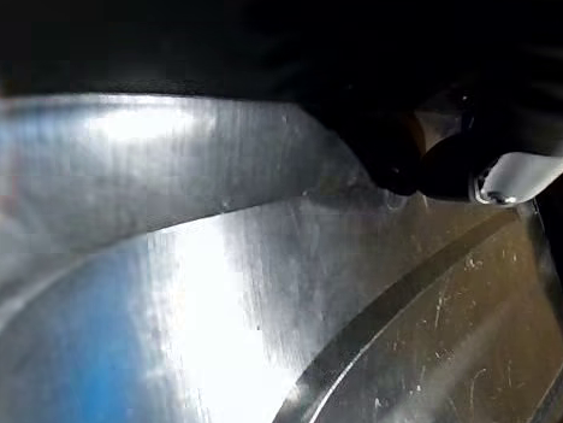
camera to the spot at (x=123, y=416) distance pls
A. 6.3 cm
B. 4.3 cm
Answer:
A
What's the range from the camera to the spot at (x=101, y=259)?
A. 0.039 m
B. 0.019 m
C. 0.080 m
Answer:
C
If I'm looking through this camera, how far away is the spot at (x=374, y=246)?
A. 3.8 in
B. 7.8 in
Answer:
A
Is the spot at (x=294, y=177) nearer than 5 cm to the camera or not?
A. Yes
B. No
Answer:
B
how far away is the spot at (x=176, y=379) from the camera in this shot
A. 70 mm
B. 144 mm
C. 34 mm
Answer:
A
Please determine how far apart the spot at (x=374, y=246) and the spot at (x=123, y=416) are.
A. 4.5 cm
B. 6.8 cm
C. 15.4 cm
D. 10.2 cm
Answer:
B
